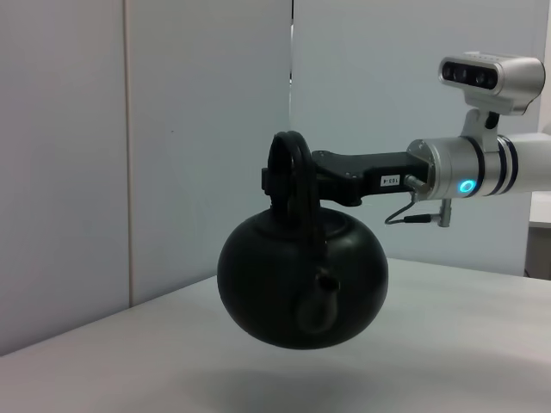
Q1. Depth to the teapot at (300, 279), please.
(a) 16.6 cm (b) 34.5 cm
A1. (b)

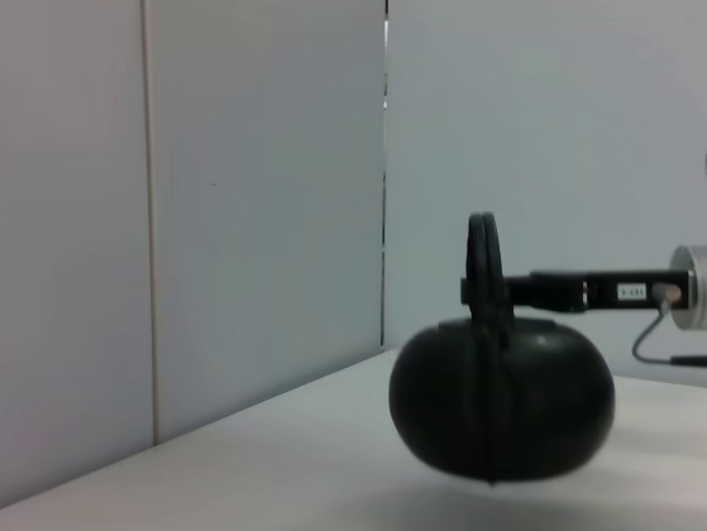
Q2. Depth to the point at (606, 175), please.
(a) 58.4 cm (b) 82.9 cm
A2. (b)

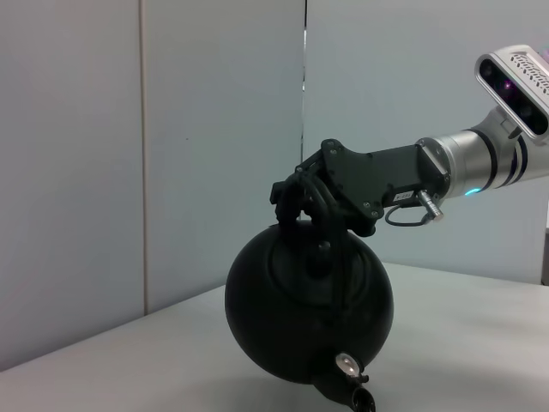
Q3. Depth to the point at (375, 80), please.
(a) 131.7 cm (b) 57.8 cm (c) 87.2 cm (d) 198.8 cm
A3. (c)

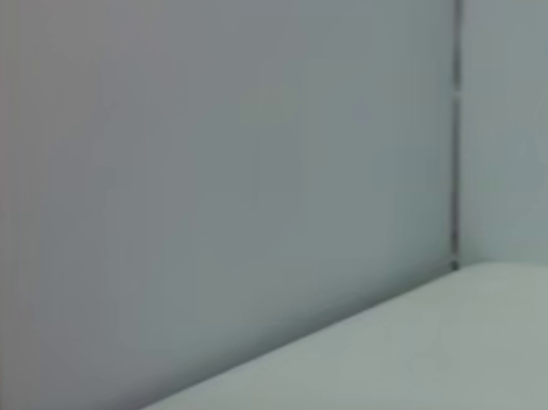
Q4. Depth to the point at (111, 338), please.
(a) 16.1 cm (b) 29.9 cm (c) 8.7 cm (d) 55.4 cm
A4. (d)

